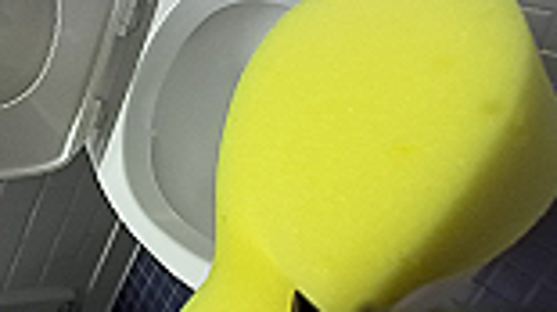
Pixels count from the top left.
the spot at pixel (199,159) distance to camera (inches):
21
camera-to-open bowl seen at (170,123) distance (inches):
20
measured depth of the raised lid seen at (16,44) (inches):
14
